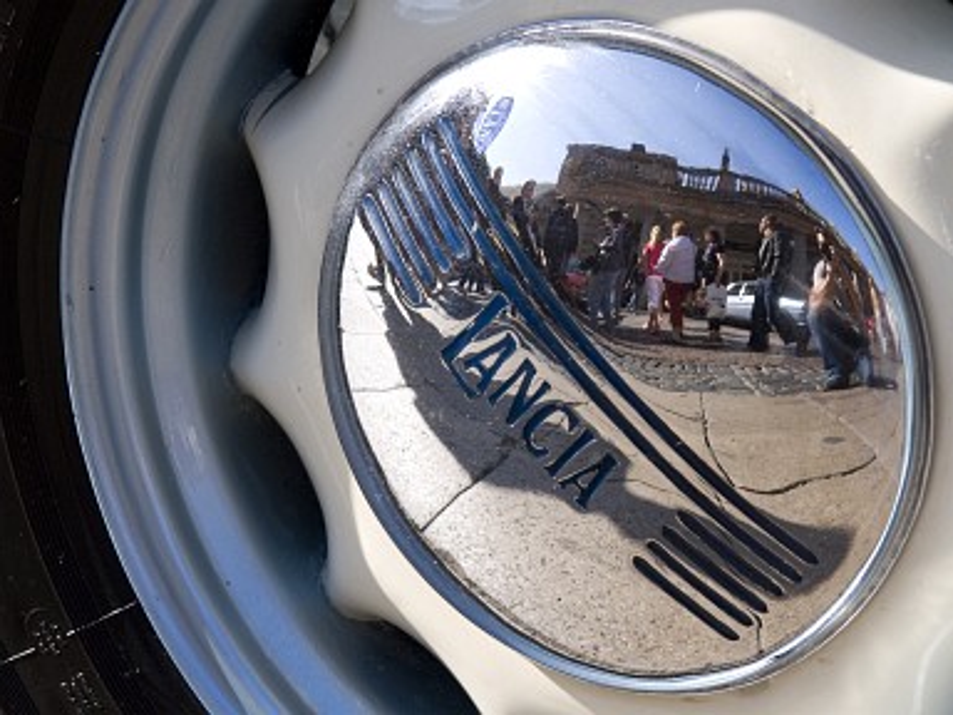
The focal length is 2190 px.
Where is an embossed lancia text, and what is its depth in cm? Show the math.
Position in the image: (529, 403)
Opposite edges: (465, 328), (599, 485)
Apparent size = sqrt((599 - 465)**2 + (485 - 328)**2) = 206 px
Real size ~ 6.6 cm
Distance = focal length * real size / apparent size = 2190 * 6.6 / 206 = 70.2 cm
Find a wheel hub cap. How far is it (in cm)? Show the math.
Position in the image: (619, 415)
Opposite edges: (455, 63), (778, 664)
Apparent size = sqrt((778 - 455)**2 + (664 - 63)**2) = 682 px
Real size ~ 21.6 cm
Distance = focal length * real size / apparent size = 2190 * 21.6 / 682 = 69.4 cm
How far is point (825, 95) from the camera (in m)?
0.65
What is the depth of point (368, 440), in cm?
75.5
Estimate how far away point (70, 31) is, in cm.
73.4
